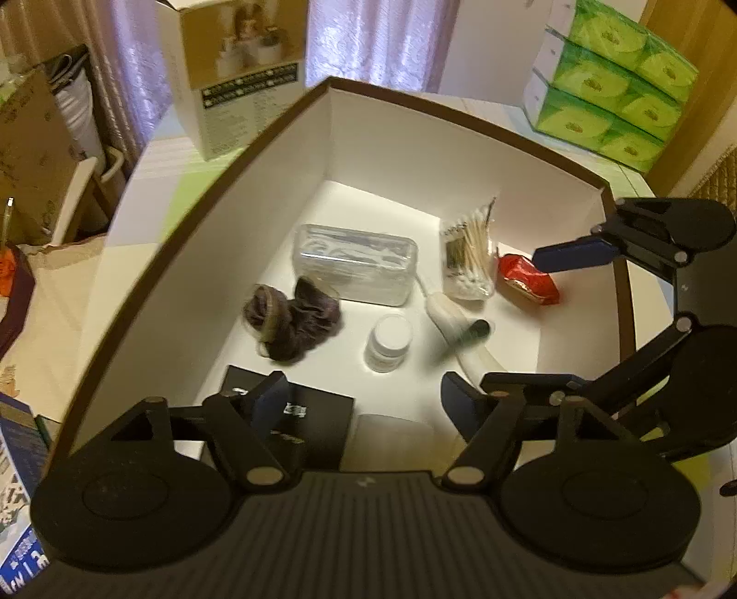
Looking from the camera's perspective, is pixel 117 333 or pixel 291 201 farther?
pixel 291 201

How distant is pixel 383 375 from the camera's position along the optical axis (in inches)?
9.75

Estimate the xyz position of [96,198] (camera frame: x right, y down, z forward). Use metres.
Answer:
(-0.963, -0.342, 0.910)

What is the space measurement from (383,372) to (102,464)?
21.0 cm

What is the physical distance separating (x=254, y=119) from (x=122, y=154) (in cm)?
124.0

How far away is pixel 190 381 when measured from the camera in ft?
0.643

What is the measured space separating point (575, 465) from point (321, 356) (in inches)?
8.19

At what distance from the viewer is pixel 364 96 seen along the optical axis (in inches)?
9.57

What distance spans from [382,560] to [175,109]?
1.587 ft

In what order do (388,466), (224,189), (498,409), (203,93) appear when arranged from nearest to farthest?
(498,409) → (224,189) → (388,466) → (203,93)

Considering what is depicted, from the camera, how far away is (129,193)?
12.03 inches

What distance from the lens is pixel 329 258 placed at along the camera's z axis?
234 millimetres

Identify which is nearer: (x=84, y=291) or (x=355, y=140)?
(x=355, y=140)

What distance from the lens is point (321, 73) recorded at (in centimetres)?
114.8

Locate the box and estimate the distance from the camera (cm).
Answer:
[460, 152], 25.8 cm

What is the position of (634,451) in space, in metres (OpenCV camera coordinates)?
(0.061, 0.036, 0.054)

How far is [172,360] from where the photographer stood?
170 mm

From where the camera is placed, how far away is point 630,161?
45.0 cm
